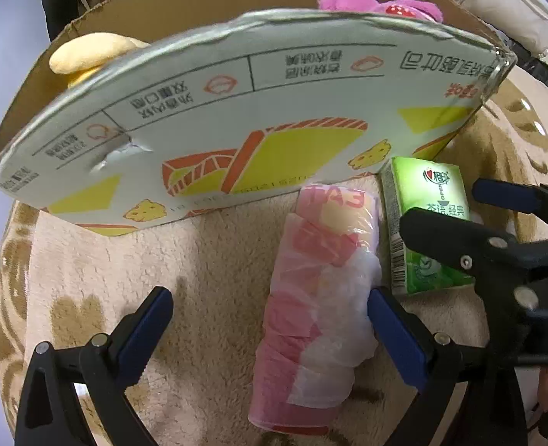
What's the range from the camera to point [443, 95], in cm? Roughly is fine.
7 cm

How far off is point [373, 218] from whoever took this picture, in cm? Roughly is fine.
12 cm

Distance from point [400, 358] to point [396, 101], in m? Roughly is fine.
0.10 m

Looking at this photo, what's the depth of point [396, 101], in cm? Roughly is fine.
7 cm

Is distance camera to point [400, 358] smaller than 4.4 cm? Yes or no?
no

